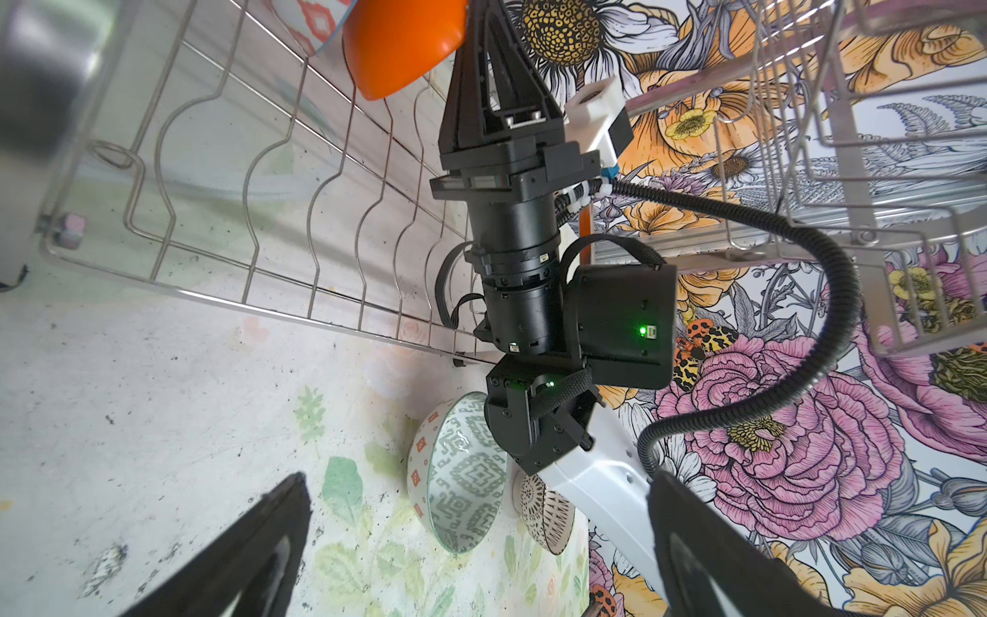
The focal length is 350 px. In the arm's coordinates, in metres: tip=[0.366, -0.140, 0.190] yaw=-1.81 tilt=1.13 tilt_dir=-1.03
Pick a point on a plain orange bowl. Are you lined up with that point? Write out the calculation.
Plain orange bowl: at (399, 35)
Going straight down, the gripper lands at: (203, 441)
Gap right in the image ≈ 0.019 m
Gap up in the image ≈ 0.200 m
Image right, in the arm's axes = (cos(yaw), sin(yaw)) = (cos(-1.81), sin(-1.81)) = (-0.237, -0.972)
Image up, in the arm's axes = (-sin(yaw), cos(yaw)) = (0.972, -0.237)
Move = gap right × image right + gap up × image up = 0.019 × (-0.237, -0.972) + 0.200 × (0.972, -0.237) = (0.190, -0.066) m
New position = tip + move = (0.366, -0.140) + (0.190, -0.066) = (0.556, -0.206) m
Distance to move = √(0.190² + (-0.066)²) = 0.201 m
Lined up (within 0.02 m)? 0.201 ≥ 0.02, so no
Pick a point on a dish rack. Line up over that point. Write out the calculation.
Dish rack: at (244, 185)
Going straight down, the gripper lands at: (203, 441)
Gap right in the image ≈ -0.001 m
Gap up in the image ≈ 0.142 m
Image right, in the arm's axes = (cos(yaw), sin(yaw)) = (cos(-1.81), sin(-1.81)) = (-0.237, -0.972)
Image up, in the arm's axes = (-sin(yaw), cos(yaw)) = (0.972, -0.237)
Move = gap right × image right + gap up × image up = -0.001 × (-0.237, -0.972) + 0.142 × (0.972, -0.237) = (0.138, -0.033) m
New position = tip + move = (0.366, -0.140) + (0.138, -0.033) = (0.504, -0.173) m
Distance to move = √(0.138² + (-0.033)²) = 0.142 m
Lined up before moving (within 0.02 m)? 0.142 ≥ 0.02, so no
